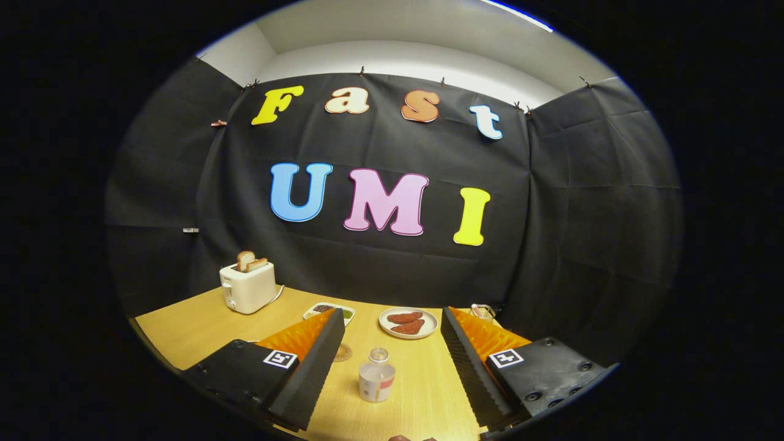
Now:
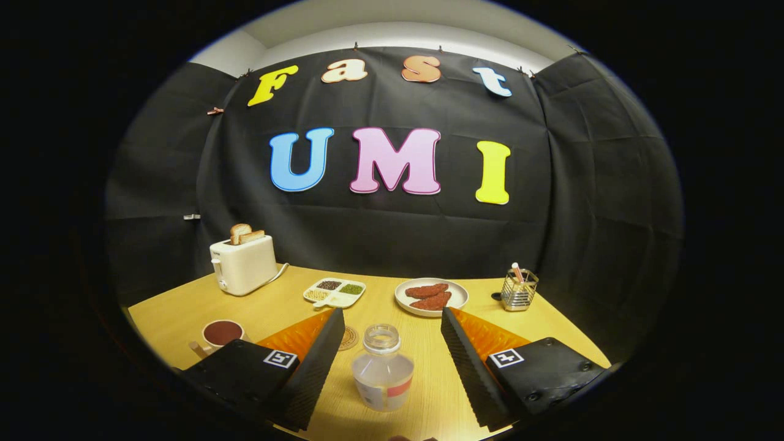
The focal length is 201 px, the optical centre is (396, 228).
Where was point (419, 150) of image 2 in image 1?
[407, 195]
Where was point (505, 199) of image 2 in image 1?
[479, 241]
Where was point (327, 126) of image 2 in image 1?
[327, 162]
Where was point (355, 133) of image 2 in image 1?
[352, 173]
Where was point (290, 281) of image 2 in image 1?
[289, 302]
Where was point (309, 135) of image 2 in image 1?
[309, 168]
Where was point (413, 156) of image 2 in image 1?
[401, 200]
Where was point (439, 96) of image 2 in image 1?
[433, 138]
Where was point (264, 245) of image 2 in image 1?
[267, 273]
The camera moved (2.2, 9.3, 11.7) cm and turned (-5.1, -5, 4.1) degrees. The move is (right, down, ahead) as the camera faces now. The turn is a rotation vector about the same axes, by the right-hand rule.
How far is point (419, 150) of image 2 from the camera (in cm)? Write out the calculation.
Same point in image 1: (407, 195)
Lens distortion: too large to triangulate
Depth by eye ≈ 71.3 cm
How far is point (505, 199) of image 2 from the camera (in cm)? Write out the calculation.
Same point in image 1: (479, 241)
Lens distortion: too large to triangulate
Depth by eye ≈ 72.7 cm
